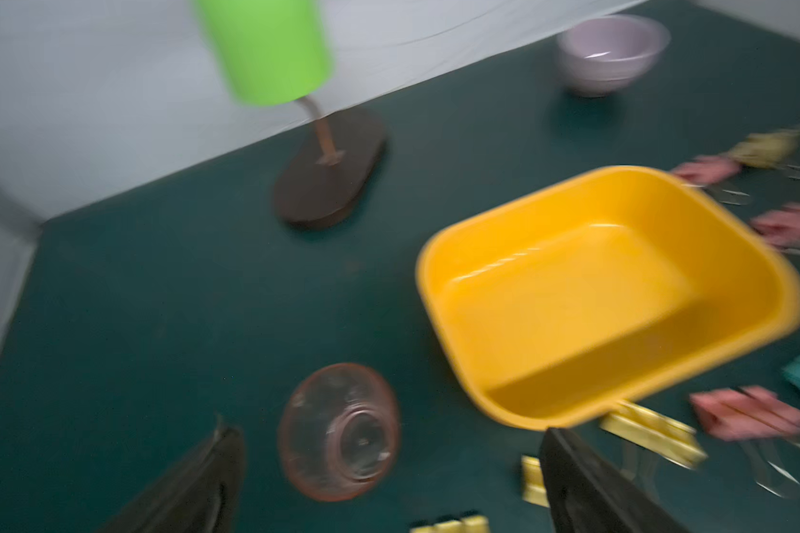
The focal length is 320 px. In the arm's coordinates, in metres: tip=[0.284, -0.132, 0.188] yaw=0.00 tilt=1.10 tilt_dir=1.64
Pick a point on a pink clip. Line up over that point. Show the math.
Pink clip: at (747, 413)
Where the gripper would land: (426, 485)
Gap right in the picture ≈ 0.228 m
Gap up in the picture ≈ 0.037 m
Picture right, in the arm's axes = (cos(yaw), sin(yaw)) = (cos(0.00), sin(0.00)) = (1.000, 0.000)
Picture up, in the arm's axes = (-sin(yaw), cos(yaw)) = (0.000, 1.000)
Move = gap right × picture right + gap up × picture up = 0.228 × (1.000, 0.000) + 0.037 × (0.000, 1.000) = (0.228, 0.037) m
New position = tip + move = (0.284, -0.132) + (0.228, 0.037) = (0.512, -0.095) m
Distance to move = √(0.228² + 0.037²) = 0.231 m
Lined up to begin with (within 0.02 m)? 0.231 ≥ 0.02, so no
